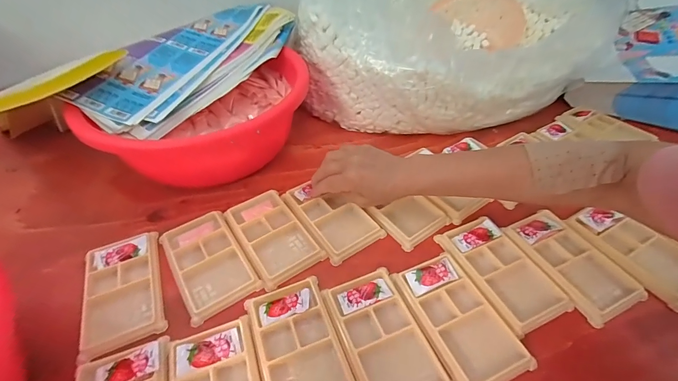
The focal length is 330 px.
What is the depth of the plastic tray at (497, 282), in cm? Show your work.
Endpoints: (463, 225), (547, 322)
Real size: about 14.6 cm
Apparent size = sqrt((547 - 463)^2 + (322 - 225)^2) = 128 px
Depth = focal length * real size / apparent size = 330 * 14.6 / 128 = 37.6 cm
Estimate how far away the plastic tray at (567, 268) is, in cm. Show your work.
Endpoints: (532, 214), (623, 311)
Real size: about 15.5 cm
Apparent size = sqrt((623 - 532)^2 + (311 - 214)^2) = 133 px
Depth = focal length * real size / apparent size = 330 * 15.5 / 133 = 38.5 cm
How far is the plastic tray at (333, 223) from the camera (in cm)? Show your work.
Endpoints: (308, 181), (360, 250)
Real size: about 11.5 cm
Apparent size = sqrt((360 - 308)^2 + (250 - 181)^2) = 86 px
Depth = focal length * real size / apparent size = 330 * 11.5 / 86 = 44.1 cm
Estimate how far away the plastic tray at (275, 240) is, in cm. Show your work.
Endpoints: (252, 198), (297, 274)
Real size: about 11.3 cm
Apparent size = sqrt((297 - 252)^2 + (274 - 198)^2) = 88 px
Depth = focal length * real size / apparent size = 330 * 11.3 / 88 = 42.4 cm
